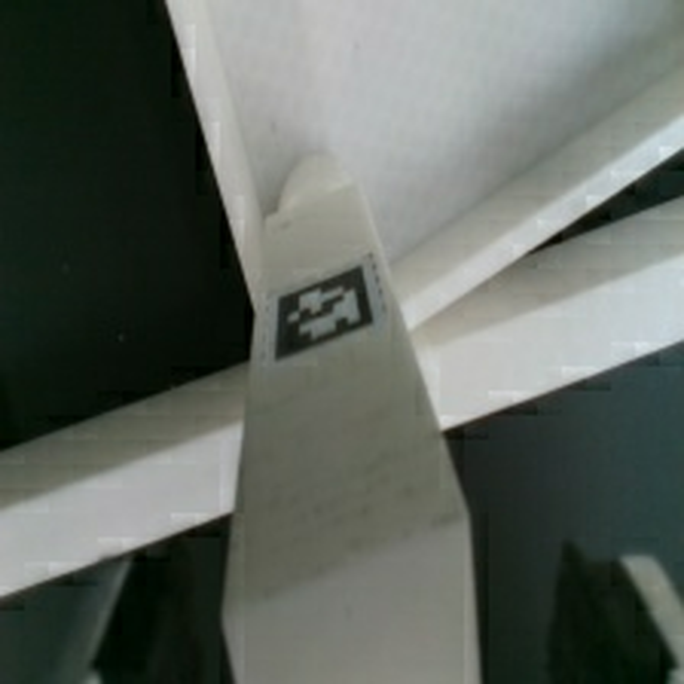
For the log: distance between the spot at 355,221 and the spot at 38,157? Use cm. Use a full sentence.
Going straight from the spot at 355,221 to the spot at 38,157 covers 12 centimeters.
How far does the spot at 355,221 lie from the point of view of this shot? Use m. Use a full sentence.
The range from the camera to the spot at 355,221 is 0.13 meters.
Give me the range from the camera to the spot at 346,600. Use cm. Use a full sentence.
The camera is separated from the spot at 346,600 by 6 centimeters.
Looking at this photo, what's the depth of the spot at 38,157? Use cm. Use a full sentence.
The spot at 38,157 appears at a camera distance of 18 centimeters.
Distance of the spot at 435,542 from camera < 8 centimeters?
Yes
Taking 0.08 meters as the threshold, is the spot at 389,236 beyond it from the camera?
Yes
